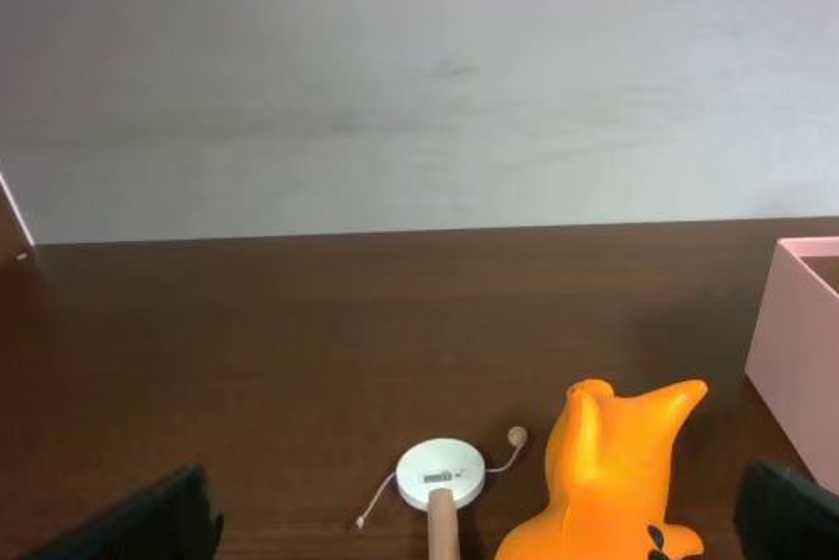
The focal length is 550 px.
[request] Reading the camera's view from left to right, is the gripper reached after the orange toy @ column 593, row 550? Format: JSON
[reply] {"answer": "no"}
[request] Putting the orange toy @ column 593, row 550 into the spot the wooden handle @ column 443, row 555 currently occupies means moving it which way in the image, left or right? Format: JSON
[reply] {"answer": "left"}
